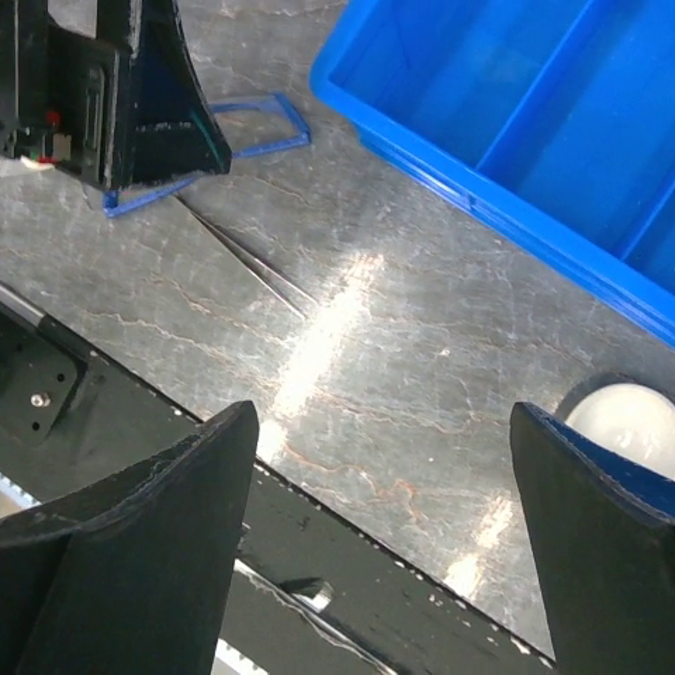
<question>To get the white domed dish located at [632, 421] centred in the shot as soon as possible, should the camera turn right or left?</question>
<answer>right</answer>
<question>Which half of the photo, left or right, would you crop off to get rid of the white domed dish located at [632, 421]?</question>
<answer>right</answer>
